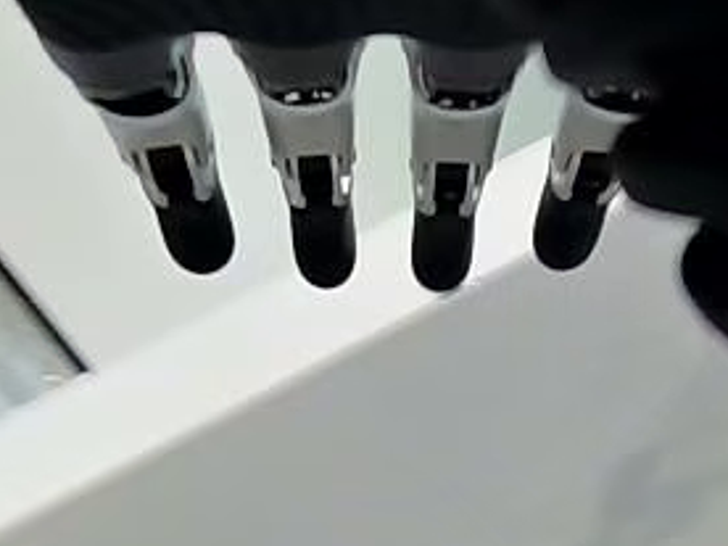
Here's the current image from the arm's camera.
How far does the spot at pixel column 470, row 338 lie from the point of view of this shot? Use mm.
488

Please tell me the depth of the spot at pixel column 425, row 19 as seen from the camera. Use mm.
113

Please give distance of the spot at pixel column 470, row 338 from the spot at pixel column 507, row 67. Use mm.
327

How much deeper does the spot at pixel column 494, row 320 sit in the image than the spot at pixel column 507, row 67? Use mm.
315

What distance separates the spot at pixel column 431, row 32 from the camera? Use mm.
117

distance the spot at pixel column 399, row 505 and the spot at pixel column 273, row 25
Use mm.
456

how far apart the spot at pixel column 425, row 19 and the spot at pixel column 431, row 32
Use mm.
3

